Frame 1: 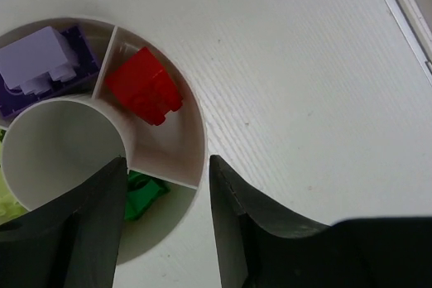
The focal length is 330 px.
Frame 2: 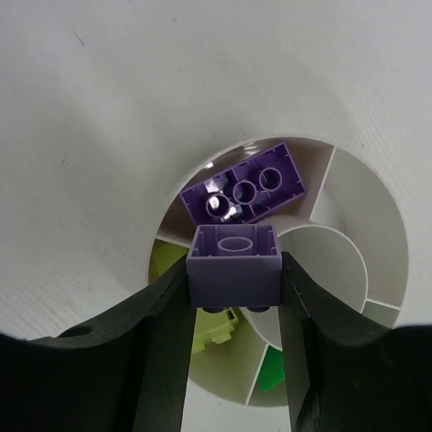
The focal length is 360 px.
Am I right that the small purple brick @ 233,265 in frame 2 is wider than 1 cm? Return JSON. {"result": true}
